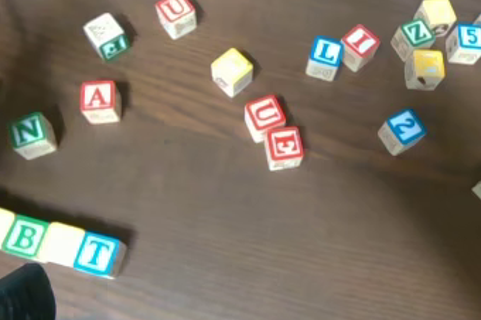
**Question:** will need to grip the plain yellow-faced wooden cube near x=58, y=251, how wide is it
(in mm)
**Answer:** 29 mm

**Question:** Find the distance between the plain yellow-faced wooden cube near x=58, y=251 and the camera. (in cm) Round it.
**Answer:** 37 cm

